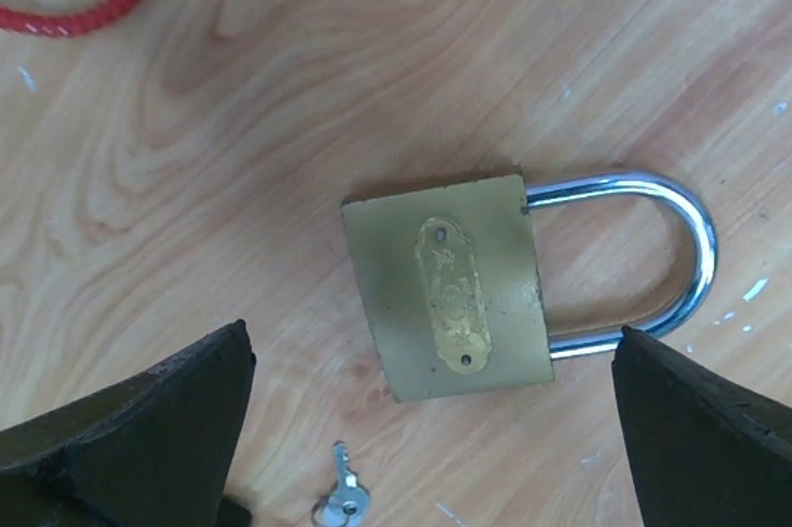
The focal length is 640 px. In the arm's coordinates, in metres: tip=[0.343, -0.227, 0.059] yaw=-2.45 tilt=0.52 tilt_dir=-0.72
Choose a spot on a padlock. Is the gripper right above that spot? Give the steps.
Padlock: pixel (446, 287)
Spot straight below the gripper: (442, 285)
Gap right in the image ≈ 0.001 m
Gap up in the image ≈ 0.000 m
Image right, in the arm's axes = (cos(yaw), sin(yaw)) = (cos(-2.45), sin(-2.45)) = (-0.770, -0.638)
Image up, in the arm's axes = (-sin(yaw), cos(yaw)) = (0.638, -0.770)
Move = gap right · image right + gap up · image up = 0.001 · (-0.770, -0.638) + 0.000 · (0.638, -0.770) = (-0.001, -0.001) m
New position = tip + move = (0.343, -0.227) + (-0.001, -0.001) = (0.342, -0.228) m
Length of the move = √((-0.001)² + (-0.001)²) = 0.001 m
Lined up (within 0.02 m)? 0.001 < 0.02, so yes
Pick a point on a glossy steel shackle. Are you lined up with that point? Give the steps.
Glossy steel shackle: pixel (702, 255)
Spot straight below the gripper: (442, 285)
Gap right in the image ≈ 0.074 m
Gap up in the image ≈ 0.009 m
Image right, in the arm's axes = (cos(yaw), sin(yaw)) = (cos(-2.45), sin(-2.45)) = (-0.770, -0.638)
Image up, in the arm's axes = (-sin(yaw), cos(yaw)) = (0.638, -0.770)
Move = gap right · image right + gap up · image up = 0.074 · (-0.770, -0.638) + 0.009 · (0.638, -0.770) = (-0.051, -0.054) m
New position = tip + move = (0.343, -0.227) + (-0.051, -0.054) = (0.292, -0.281) m
Length of the move = √((-0.051)² + (-0.054)²) = 0.074 m
Lined up (within 0.02 m)? 0.074 ≥ 0.02, so no
